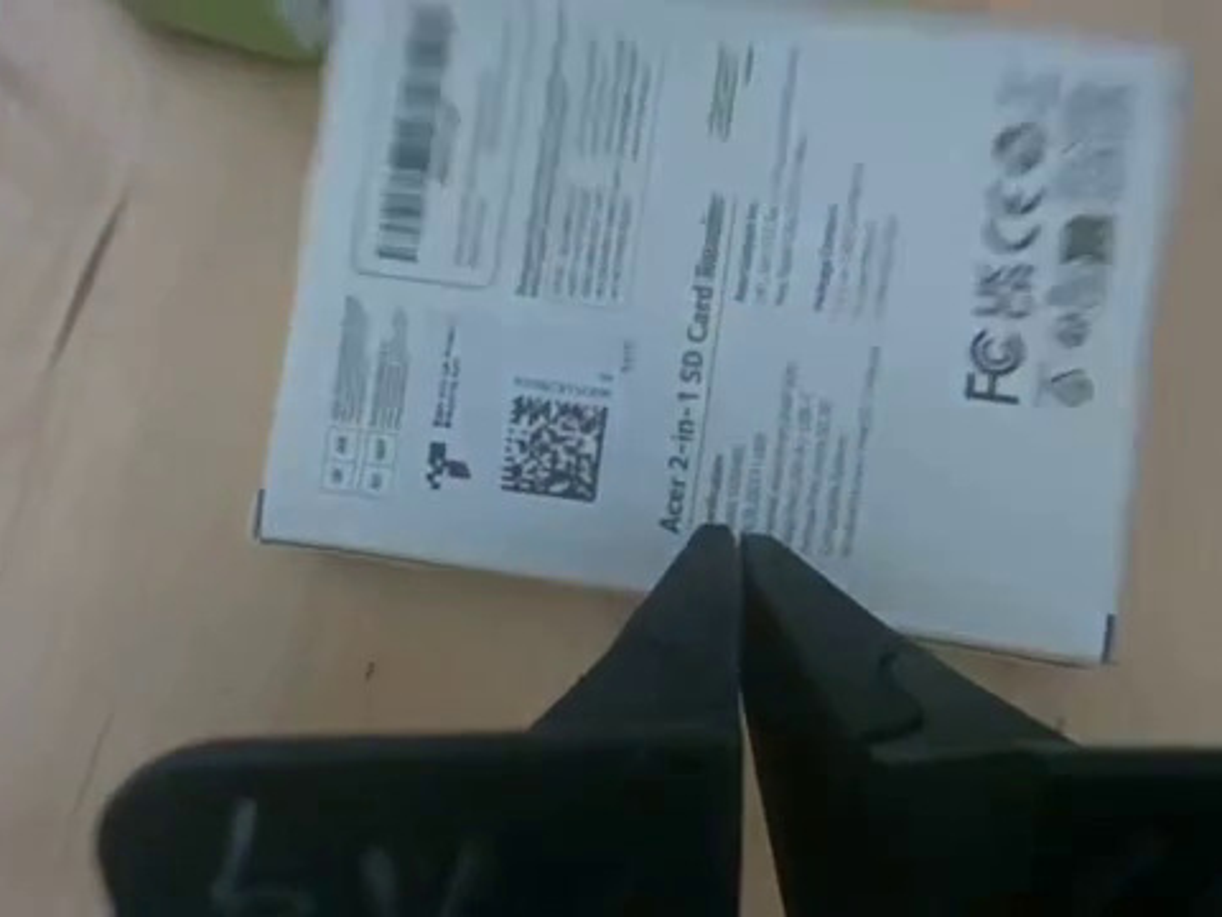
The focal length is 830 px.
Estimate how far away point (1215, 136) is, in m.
0.131
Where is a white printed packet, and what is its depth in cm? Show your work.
Position in the image: (729, 253)
Endpoints: (307, 234), (1143, 359)
Apparent size = √((1143 − 307)² + (359 − 234)²) = 845 px
Physical size ≈ 11.5 cm
Depth = focal length × physical size ÷ apparent size = 830 × 11.5 ÷ 845 = 11.3 cm
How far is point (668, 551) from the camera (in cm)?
11.1
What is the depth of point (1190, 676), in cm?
11.6
